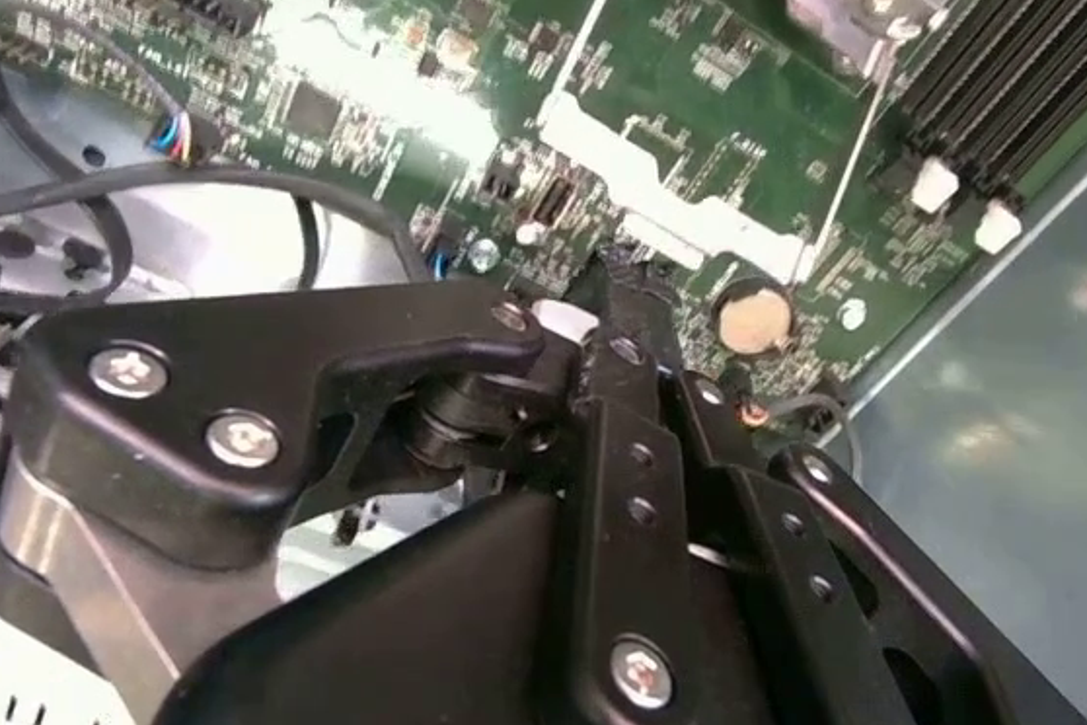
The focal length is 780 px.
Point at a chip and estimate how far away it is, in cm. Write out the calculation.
Position in the image: (312, 115)
Edges: (291, 103), (336, 121)
Apparent size = √((336 − 291)² + (121 − 103)²) = 48 px
Real size ≈ 1.1 cm
Distance = focal length × real size / apparent size = 780 × 1.1 / 48 = 17.9 cm
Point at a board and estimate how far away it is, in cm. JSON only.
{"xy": [394, 69], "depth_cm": 17.6}
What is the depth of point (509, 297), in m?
0.12
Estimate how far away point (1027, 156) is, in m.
0.18
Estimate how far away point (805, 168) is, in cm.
18.7
